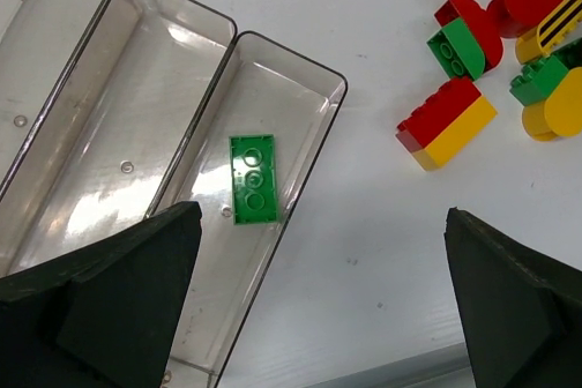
Which way should the wrist camera pan, left or right, to bring the yellow rounded brick near (575, 101) to the middle of the image?
right
If a vertical line swept across the image from left to right, which would it hit last: the green lego near (455, 46) or the green brick near (252, 153)?
the green lego
Suppose the yellow rounded brick near (575, 101) is rotated so it points at the green brick near (252, 153). Does it then point right or left in the camera's view?
left
Which gripper side, left or right, should face away from the green lego near (455, 46) for a sideways push, as the camera sees it?
left
